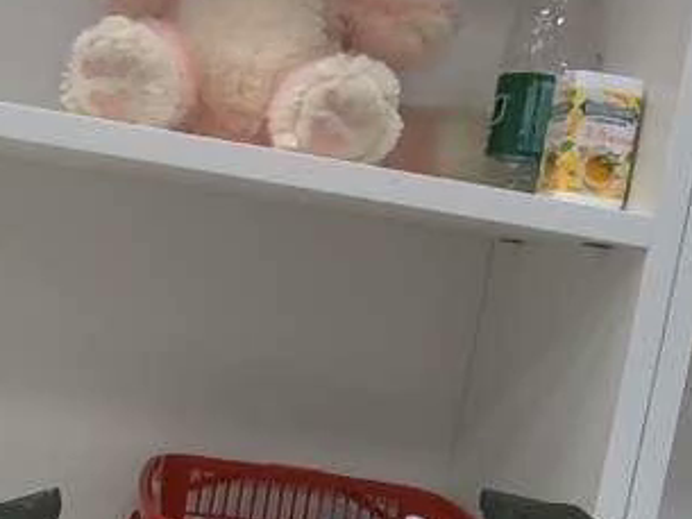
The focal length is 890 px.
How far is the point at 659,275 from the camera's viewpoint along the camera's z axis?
1.697ft

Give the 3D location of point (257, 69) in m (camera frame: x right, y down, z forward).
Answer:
(-0.056, -0.118, 0.554)

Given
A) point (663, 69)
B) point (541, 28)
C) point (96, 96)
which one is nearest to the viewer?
point (96, 96)

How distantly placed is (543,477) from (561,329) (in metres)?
0.10

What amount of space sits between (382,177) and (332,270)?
24.5cm

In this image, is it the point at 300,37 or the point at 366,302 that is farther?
the point at 366,302

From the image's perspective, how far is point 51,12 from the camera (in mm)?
667

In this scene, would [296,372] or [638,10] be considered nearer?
[638,10]

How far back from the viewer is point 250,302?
0.71 m

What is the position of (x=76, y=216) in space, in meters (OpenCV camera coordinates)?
(-0.211, -0.034, 0.677)

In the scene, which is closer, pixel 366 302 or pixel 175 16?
pixel 175 16

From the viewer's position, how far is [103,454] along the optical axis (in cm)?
68.8

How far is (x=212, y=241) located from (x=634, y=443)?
344mm

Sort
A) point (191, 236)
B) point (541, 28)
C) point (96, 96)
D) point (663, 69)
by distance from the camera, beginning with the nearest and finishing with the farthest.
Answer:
point (96, 96) < point (663, 69) < point (541, 28) < point (191, 236)

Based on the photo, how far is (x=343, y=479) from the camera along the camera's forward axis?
2.353 ft

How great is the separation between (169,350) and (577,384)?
0.31 m

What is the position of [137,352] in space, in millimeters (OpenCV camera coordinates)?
(-166, 74, 691)

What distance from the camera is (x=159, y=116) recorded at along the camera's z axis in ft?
1.64

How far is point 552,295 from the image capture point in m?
0.62

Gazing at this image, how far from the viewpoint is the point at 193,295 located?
27.51 inches

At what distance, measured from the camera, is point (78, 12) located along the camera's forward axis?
67.1cm

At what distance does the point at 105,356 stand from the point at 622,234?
39.3 centimetres

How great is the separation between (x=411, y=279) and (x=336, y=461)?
16.0 centimetres
